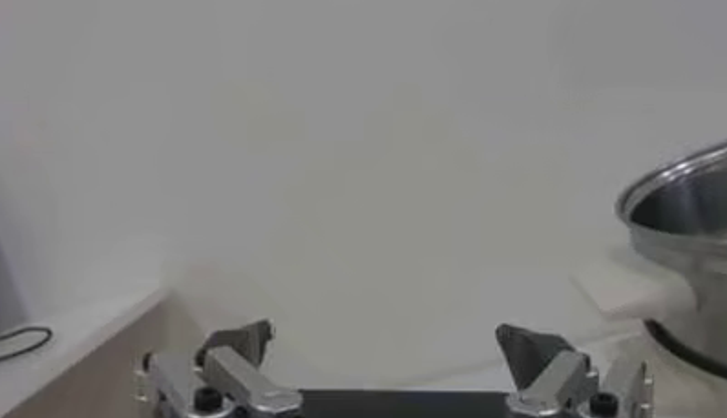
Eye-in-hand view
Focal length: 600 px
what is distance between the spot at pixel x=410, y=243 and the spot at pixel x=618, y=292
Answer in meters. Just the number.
0.396
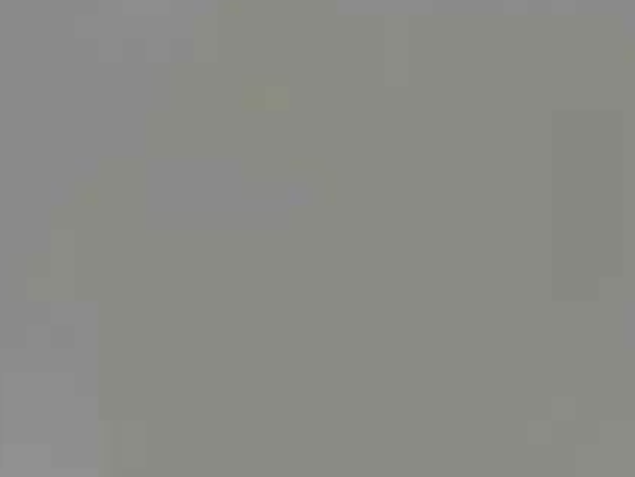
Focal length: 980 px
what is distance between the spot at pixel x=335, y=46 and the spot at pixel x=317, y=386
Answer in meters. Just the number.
0.241
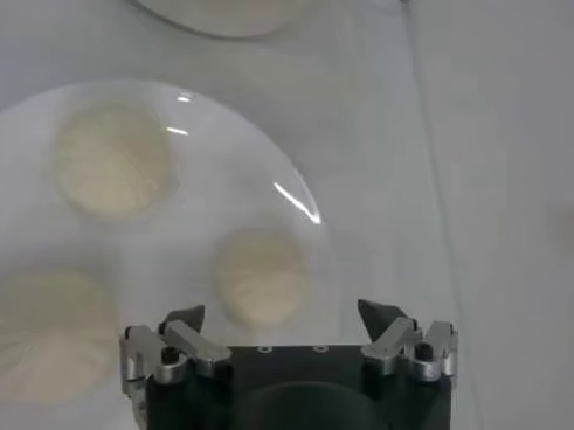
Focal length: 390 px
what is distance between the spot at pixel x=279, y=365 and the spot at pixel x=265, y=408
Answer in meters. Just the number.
0.025
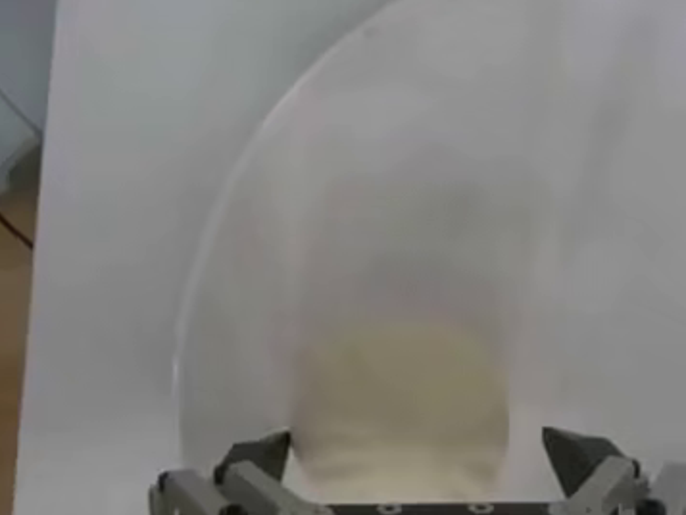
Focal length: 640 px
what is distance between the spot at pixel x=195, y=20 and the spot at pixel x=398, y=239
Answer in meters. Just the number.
0.108
